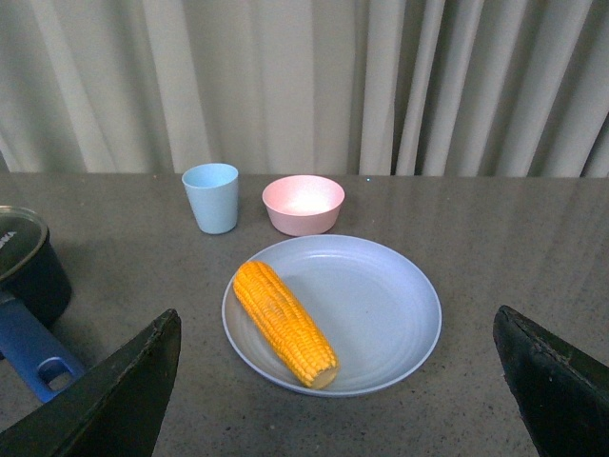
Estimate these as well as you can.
- Compute the distance along the gripper's forward axis from the finger tips to the plate seen at (371, 300). Answer in centimetres. Number only.
= 25.9
- The corn seen at (284, 323): lateral and vertical shift needed to align the TCP? Answer in centimetres. Number only. Positive means right and down.
= -2.7, 17.4
- How far forward, along the gripper's axis, is the corn seen at (284, 323) from the tips of the jaws? Answer in centimetres. Number only.
= 18.2
